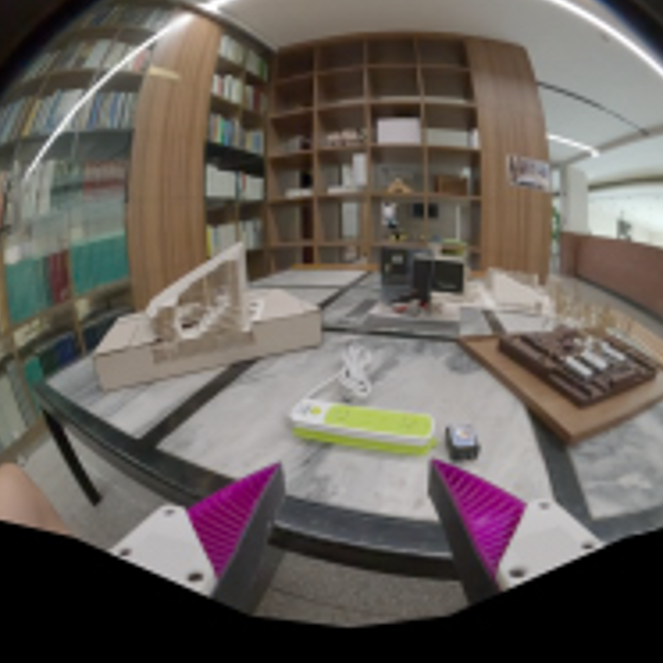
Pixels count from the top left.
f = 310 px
Comparing the spot at 536,301 and the spot at 297,401, the more distant object is the spot at 536,301.
Comparing the spot at 529,233 and the spot at 137,497, the more distant object is the spot at 529,233.
Comparing the spot at 351,208 and the spot at 597,433, the more distant object is the spot at 351,208.
In this image, the depth of the spot at 472,251 is roughly 2820 millimeters.
The segment joining the spot at 597,433 and the spot at 536,301 has a length of 865 millimeters.
